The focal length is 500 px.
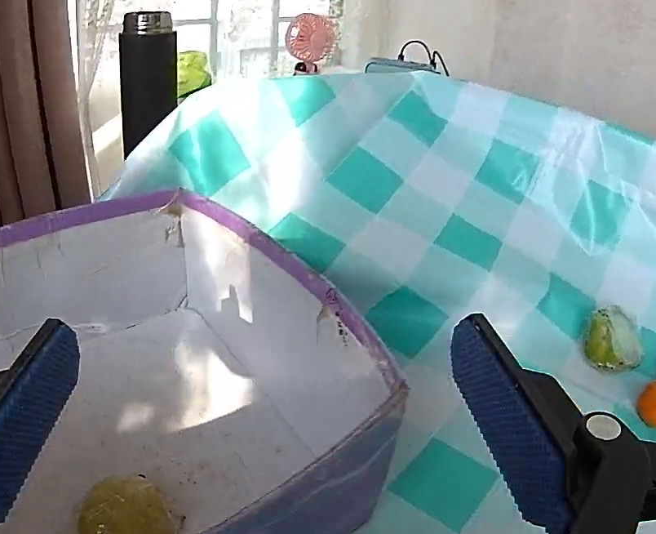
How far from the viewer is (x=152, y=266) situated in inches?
15.10

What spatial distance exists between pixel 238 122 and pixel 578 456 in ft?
1.21

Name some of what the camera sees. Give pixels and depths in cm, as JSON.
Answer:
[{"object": "checked cloth", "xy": [632, 219], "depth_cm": 44.4}]

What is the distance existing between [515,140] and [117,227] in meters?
0.40

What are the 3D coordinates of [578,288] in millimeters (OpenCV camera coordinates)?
(243, 28, 448)

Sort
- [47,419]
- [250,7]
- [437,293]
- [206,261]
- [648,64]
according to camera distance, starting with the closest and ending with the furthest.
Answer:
[47,419], [206,261], [437,293], [648,64], [250,7]

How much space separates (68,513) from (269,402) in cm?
16.0

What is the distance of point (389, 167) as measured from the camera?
19.09 inches

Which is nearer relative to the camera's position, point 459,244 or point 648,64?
point 459,244

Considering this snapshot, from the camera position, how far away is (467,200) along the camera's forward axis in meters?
0.49

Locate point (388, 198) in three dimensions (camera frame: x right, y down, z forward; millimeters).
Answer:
(58, -64, 468)

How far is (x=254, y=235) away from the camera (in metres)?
0.33

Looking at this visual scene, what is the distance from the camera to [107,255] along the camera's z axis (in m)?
0.36

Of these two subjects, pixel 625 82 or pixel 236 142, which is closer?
pixel 236 142

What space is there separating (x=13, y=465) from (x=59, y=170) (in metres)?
0.84

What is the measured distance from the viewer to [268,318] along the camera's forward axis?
1.101ft

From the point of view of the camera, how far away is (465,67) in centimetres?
91.1

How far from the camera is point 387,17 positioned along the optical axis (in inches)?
42.76
